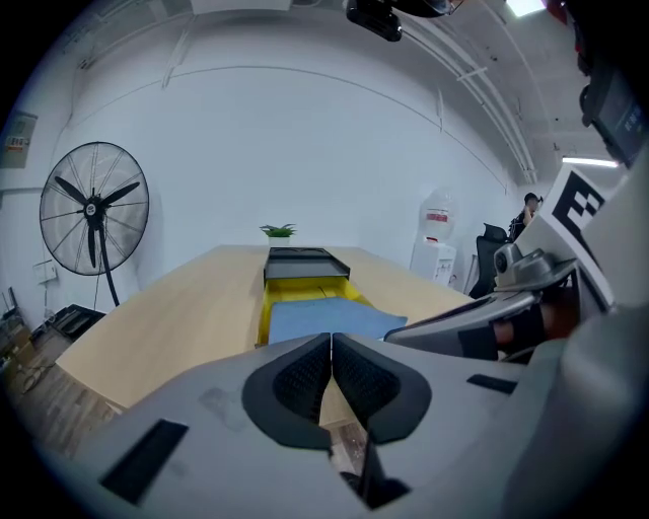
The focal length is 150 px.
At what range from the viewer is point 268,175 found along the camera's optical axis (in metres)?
0.856

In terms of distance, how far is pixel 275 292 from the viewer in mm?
351

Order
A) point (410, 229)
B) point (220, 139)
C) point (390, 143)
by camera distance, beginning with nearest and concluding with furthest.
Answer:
point (220, 139) → point (390, 143) → point (410, 229)

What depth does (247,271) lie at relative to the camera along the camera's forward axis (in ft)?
1.618

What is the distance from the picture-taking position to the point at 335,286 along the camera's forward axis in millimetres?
395

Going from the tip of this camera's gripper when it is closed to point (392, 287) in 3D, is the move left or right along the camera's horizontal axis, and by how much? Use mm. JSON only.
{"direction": "right", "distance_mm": 195}

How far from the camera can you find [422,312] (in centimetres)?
31.7

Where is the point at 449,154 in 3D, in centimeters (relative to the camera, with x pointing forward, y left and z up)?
(121.7, -132.7, 115.0)

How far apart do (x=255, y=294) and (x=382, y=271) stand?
49.0cm

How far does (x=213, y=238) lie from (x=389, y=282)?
104.1cm

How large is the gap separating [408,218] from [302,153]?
999 millimetres

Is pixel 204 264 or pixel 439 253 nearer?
pixel 204 264

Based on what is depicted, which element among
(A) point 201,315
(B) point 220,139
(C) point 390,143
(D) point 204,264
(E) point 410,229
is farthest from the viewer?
(E) point 410,229

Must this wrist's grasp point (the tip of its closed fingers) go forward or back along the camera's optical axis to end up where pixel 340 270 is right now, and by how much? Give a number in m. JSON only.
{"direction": "forward", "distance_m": 0.288}

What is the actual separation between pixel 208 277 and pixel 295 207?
2.299 feet

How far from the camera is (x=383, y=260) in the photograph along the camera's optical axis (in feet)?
2.724

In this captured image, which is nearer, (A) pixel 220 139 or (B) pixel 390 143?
(A) pixel 220 139

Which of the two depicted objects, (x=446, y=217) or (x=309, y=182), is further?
(x=446, y=217)

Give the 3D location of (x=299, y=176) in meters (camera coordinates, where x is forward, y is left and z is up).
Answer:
(0.913, 0.185, 0.535)

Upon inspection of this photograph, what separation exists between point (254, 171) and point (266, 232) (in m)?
0.491

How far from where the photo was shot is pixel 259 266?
559mm

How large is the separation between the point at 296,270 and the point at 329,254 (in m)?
0.147

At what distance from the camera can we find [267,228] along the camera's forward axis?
677 mm

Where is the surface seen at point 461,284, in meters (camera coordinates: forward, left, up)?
(1.839, -1.981, -0.371)

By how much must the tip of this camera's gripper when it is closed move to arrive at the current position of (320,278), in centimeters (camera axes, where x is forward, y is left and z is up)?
(24.3, 2.5, 1.0)

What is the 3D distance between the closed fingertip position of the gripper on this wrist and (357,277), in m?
0.431

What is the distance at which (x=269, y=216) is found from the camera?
929mm
